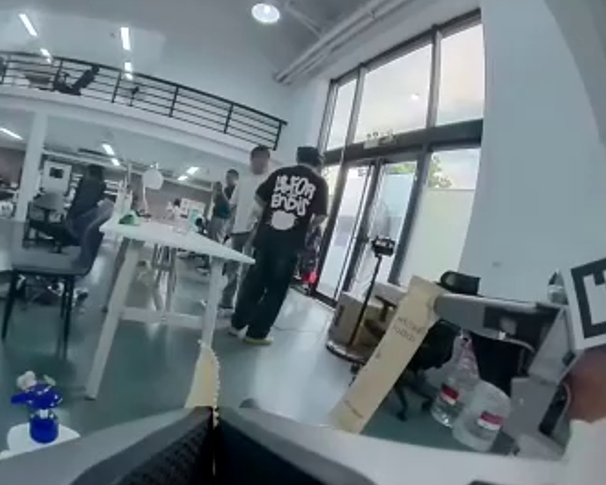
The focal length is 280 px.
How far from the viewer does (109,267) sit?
2640 millimetres

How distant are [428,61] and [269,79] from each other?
10.991 ft

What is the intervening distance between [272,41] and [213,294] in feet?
20.374

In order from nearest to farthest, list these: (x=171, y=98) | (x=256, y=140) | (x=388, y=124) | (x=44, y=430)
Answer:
(x=44, y=430) → (x=388, y=124) → (x=171, y=98) → (x=256, y=140)

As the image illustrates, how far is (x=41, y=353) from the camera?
0.854 metres

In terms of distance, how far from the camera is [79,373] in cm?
88.7

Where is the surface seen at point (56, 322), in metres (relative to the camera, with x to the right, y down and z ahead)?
(-1.422, 0.463, 1.153)

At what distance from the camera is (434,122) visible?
361.7cm

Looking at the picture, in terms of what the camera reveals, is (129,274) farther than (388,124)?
No

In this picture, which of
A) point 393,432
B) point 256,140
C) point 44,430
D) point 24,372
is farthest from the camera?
point 256,140

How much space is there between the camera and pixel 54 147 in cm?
416.6

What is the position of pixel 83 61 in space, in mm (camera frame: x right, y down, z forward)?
(-3918, -3794, 3844)

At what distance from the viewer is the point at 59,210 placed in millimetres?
2113

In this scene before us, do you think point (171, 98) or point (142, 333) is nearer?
point (142, 333)

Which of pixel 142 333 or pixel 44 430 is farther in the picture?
pixel 142 333

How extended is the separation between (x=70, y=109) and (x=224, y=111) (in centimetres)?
313.3

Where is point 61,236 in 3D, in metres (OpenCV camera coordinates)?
(-2.192, -0.117, 1.928)

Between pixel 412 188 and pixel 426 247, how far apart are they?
0.793 m

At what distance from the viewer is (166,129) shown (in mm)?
4834

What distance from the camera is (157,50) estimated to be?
4581 millimetres

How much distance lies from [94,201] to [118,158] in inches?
148.92

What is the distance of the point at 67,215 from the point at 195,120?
4065mm

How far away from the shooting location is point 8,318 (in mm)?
814
